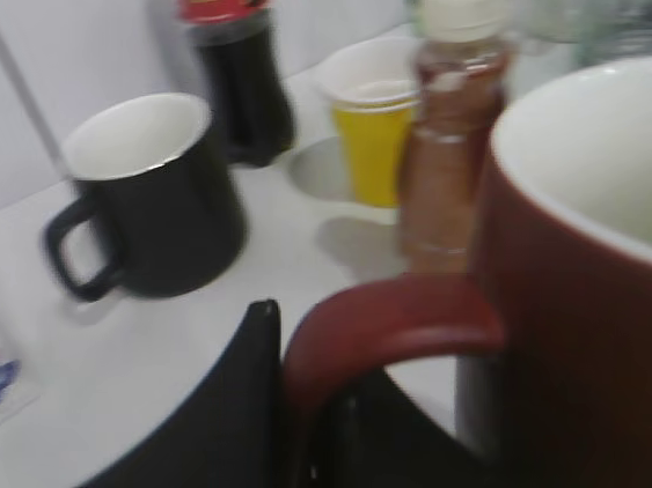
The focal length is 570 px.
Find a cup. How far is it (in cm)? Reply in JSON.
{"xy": [159, 201], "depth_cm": 28.8}
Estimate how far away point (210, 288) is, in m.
0.33
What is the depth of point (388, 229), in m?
0.33
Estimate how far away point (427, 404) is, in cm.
24.6
